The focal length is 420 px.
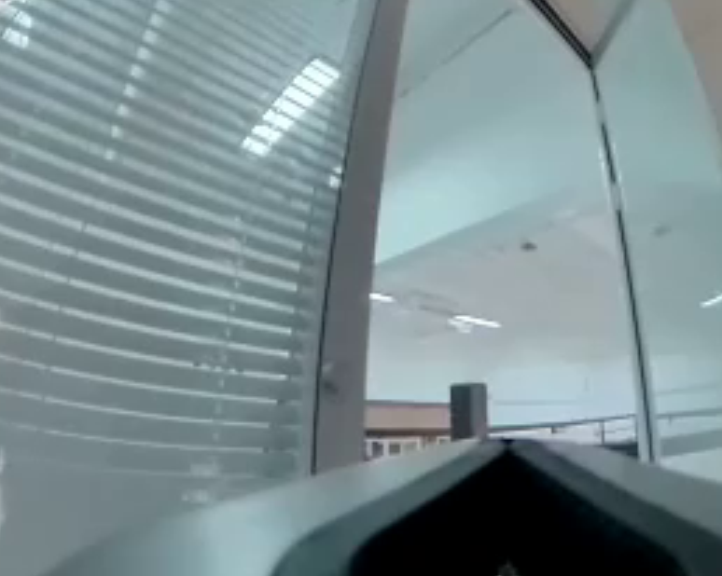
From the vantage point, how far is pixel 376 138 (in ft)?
1.728

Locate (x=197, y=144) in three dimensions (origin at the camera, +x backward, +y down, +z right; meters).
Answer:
(-0.412, -0.134, -0.165)

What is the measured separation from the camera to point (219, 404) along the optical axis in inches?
15.23

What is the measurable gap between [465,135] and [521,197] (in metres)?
0.703

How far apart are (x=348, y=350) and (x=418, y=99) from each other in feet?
9.854

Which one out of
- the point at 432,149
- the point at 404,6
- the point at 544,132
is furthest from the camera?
the point at 432,149

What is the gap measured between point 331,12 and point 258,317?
0.418m

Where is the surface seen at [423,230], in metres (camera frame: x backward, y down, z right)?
(-2.607, -0.354, 0.379)

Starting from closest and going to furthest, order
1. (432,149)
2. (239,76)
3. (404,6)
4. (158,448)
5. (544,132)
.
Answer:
1. (158,448)
2. (239,76)
3. (404,6)
4. (544,132)
5. (432,149)

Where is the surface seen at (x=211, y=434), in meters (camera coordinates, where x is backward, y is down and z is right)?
(-0.377, 0.126, -0.132)

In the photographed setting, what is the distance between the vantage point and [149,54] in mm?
392

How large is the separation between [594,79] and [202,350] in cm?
145.3

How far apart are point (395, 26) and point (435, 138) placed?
7.444 ft

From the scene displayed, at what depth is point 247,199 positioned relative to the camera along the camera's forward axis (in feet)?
1.426

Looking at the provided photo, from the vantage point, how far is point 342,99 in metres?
0.518

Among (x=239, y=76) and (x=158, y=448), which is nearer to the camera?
(x=158, y=448)

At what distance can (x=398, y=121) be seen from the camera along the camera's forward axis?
3.162 m

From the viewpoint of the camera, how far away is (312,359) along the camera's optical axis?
43.6 cm

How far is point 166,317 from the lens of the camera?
14.82 inches

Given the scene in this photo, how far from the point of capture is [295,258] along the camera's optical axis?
1.484 feet

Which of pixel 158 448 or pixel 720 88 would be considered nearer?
pixel 158 448

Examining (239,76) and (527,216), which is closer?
(239,76)

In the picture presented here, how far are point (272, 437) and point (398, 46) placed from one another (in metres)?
0.546
